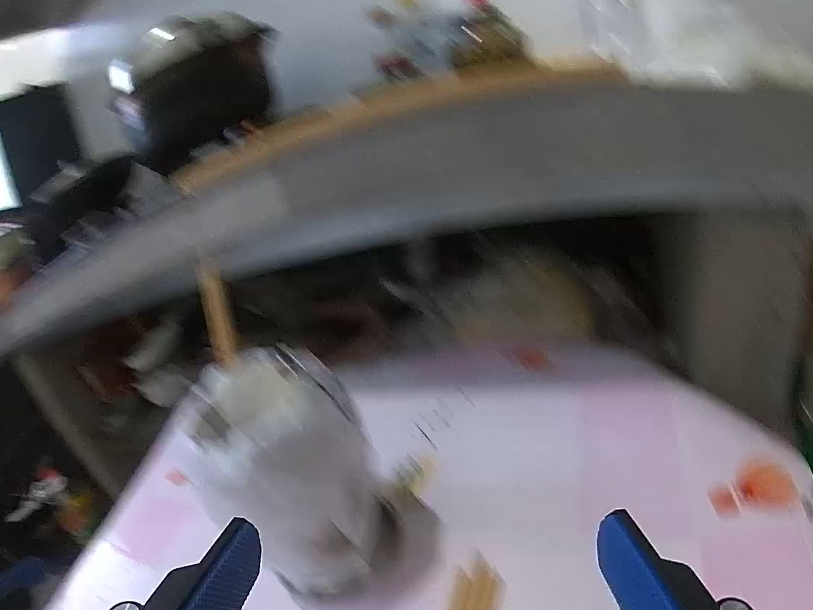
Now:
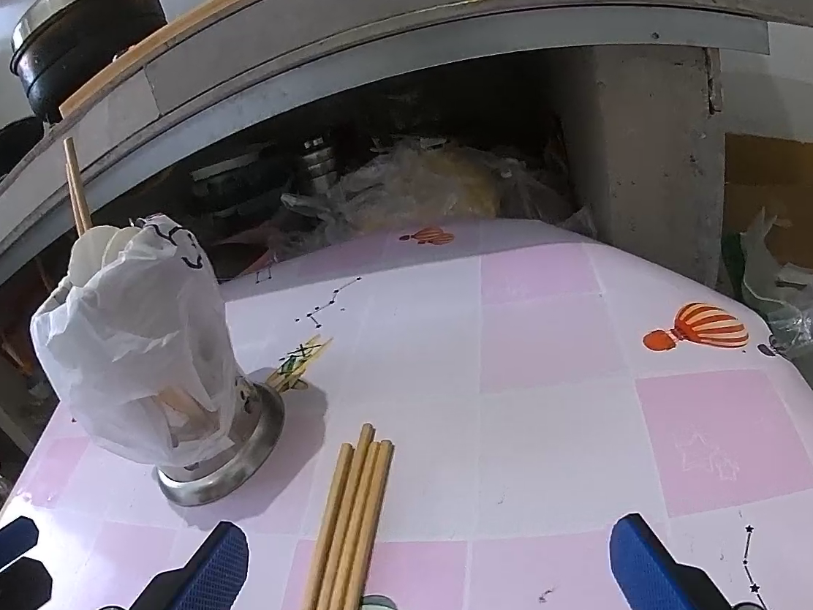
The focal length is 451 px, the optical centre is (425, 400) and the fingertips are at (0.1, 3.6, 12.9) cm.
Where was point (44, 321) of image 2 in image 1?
[205, 455]
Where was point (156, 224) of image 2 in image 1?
[310, 372]
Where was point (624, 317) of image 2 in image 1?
[695, 470]
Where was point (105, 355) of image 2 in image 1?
[269, 495]
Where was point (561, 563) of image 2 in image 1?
out of view
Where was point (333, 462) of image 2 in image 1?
[446, 581]
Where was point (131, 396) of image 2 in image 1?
[286, 525]
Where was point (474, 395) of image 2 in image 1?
[570, 536]
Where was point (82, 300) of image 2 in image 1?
[256, 456]
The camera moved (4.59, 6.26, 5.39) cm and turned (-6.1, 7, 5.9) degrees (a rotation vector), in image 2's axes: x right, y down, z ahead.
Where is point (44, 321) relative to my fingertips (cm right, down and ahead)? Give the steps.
In image 1: (205, 455)
Lens distortion: too large to triangulate
Depth ~ 17.4 cm
Right of the camera ~ -20.3 cm
Down from the camera ~ -4.2 cm
Offset = (right, down, depth) - fingertips = (-20.3, -4.2, 17.4) - (0.1, 3.6, 12.9) = (-20.4, -7.8, 4.5) cm
Would the fingertips close on that exact spot? no
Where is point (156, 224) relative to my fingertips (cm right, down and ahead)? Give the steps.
In image 1: (310, 372)
Lens distortion: too large to triangulate
Depth ~ 20.6 cm
Right of the camera ~ -15.0 cm
Down from the camera ~ -9.8 cm
Offset = (right, down, depth) - fingertips = (-15.0, -9.8, 20.6) - (0.1, 3.6, 12.9) = (-15.1, -13.4, 7.7) cm
Would the fingertips close on that exact spot? no
